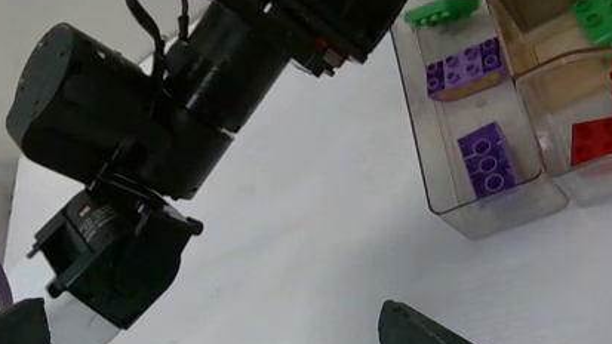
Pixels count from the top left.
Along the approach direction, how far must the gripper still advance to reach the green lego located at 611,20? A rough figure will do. 29 cm.
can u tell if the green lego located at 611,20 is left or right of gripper Right for the green lego located at 611,20.
